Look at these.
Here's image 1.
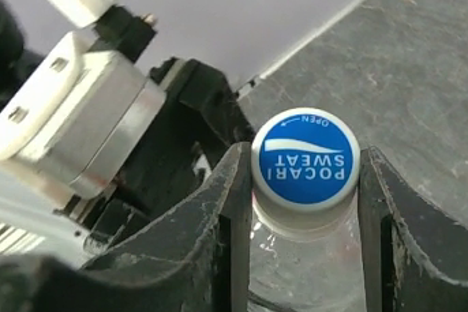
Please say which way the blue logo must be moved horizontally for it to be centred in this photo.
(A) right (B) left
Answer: (B) left
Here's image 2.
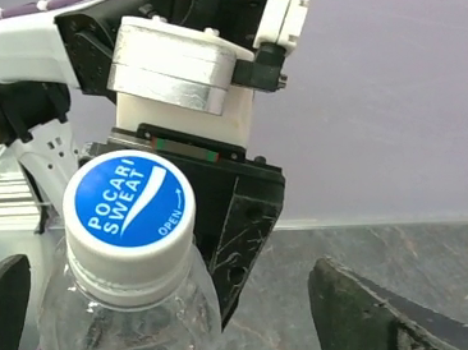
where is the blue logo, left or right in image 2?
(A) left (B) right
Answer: (A) left
